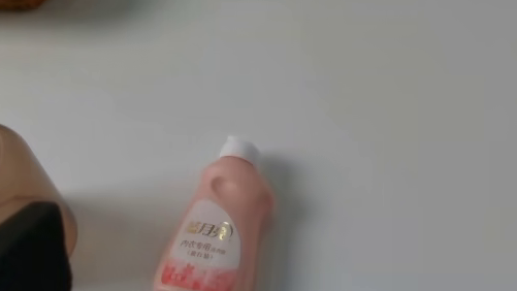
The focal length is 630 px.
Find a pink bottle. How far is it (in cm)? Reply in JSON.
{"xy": [206, 269], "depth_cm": 33.1}
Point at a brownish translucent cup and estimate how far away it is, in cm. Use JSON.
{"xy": [0, 176], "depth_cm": 31.0}
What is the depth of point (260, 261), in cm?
37.5
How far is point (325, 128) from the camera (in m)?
0.444
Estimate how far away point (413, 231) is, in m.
0.388
